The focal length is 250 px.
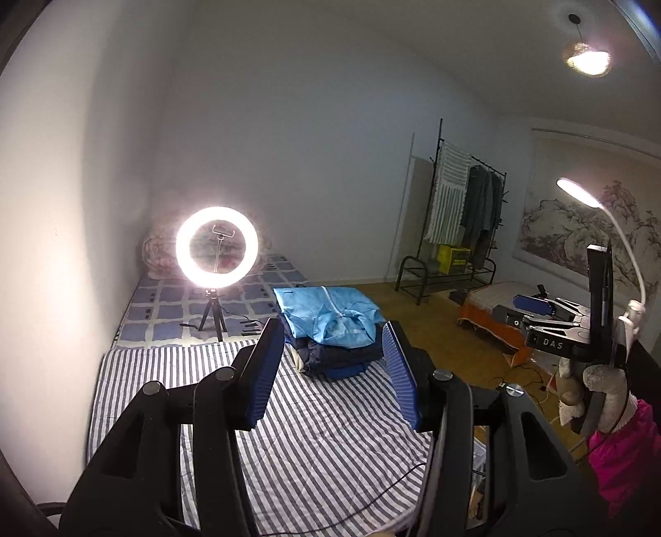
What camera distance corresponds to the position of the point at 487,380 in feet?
4.125

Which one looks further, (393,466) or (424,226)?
(424,226)

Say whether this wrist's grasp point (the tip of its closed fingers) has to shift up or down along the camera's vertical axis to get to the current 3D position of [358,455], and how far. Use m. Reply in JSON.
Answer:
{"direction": "down", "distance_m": 0.420}

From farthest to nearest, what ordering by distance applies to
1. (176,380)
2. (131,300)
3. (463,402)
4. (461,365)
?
(461,365)
(131,300)
(176,380)
(463,402)

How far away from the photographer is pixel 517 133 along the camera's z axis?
8.673ft

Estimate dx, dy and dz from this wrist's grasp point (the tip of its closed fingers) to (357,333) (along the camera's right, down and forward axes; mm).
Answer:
(80, 177, 613)

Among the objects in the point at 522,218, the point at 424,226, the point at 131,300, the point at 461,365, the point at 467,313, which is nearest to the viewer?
the point at 131,300

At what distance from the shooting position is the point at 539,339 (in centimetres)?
20.2

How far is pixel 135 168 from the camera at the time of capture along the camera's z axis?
0.880 metres

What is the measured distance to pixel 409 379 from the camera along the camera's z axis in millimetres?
80

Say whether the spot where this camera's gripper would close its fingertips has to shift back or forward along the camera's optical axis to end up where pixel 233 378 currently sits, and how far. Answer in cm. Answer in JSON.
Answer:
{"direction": "back", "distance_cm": 5.5}

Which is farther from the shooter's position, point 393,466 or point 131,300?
point 131,300

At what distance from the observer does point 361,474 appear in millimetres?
425

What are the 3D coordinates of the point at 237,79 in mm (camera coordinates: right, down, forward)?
(-658, -1289, 1352)

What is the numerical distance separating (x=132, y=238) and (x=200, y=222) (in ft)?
2.238

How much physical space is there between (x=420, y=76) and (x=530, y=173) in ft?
6.763

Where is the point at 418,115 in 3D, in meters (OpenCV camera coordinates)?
(0.903, -1.534, 2.210)

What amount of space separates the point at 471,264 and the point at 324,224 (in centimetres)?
177.6

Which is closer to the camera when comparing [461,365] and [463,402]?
[463,402]

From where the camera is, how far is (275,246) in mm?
1978

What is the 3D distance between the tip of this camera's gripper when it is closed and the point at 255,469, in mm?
512

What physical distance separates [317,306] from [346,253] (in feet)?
5.056

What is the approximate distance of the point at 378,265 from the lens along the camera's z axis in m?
2.590

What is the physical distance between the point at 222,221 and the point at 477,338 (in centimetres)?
198.1

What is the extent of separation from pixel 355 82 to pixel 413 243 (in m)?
1.784

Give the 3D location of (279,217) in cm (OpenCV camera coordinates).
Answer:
(-40.3, -35.0, 191.0)

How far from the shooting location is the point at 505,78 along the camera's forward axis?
6.006 feet
